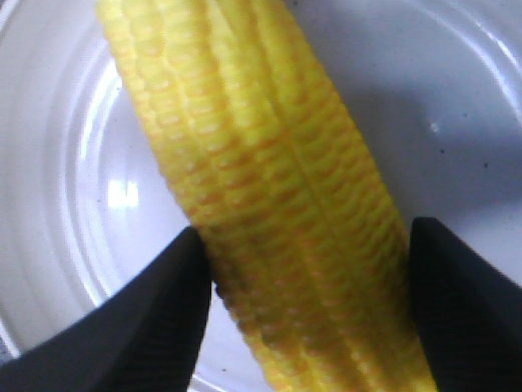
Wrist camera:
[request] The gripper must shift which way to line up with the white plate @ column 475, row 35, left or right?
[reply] Right.
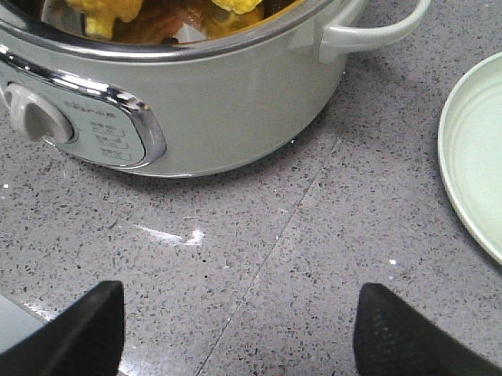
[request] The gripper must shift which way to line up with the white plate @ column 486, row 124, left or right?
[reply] Right.
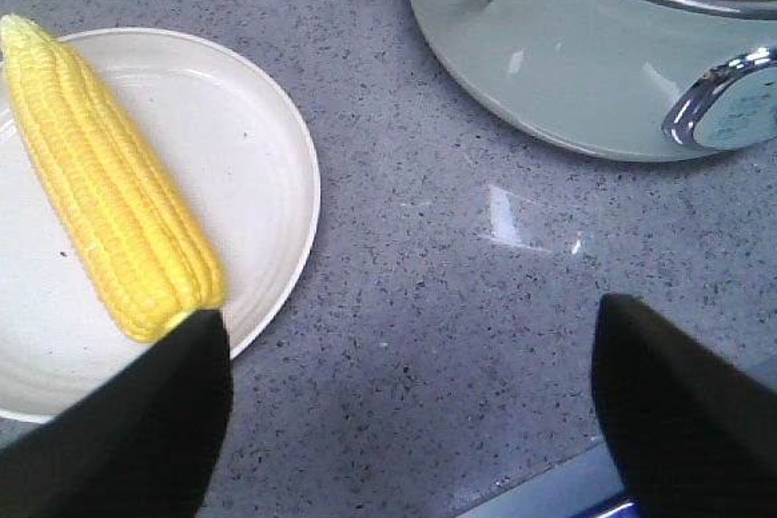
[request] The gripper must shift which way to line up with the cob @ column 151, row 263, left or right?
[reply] Left.
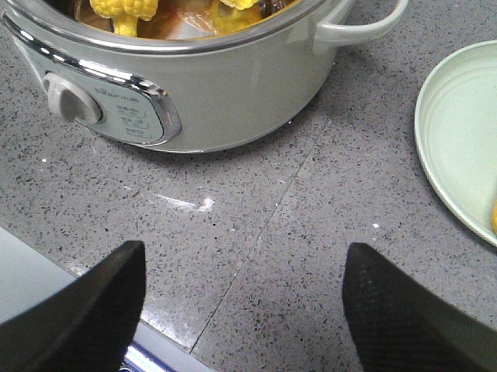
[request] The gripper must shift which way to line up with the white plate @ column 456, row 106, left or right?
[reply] Right.
